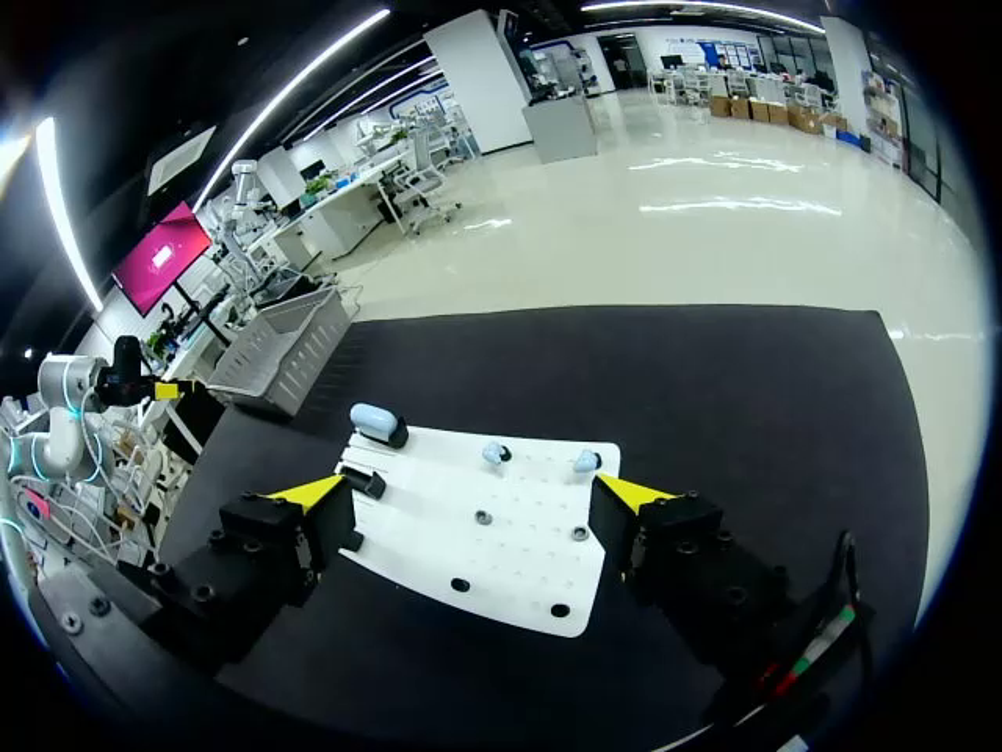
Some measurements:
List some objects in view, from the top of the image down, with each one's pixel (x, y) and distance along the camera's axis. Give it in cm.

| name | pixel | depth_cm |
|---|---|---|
| white office chair | [421, 182] | 296.2 |
| white desk | [331, 220] | 331.1 |
| gray plastic basket | [273, 364] | 63.5 |
| light blue cylinder | [374, 422] | 31.1 |
| white perforated board | [475, 524] | 25.4 |

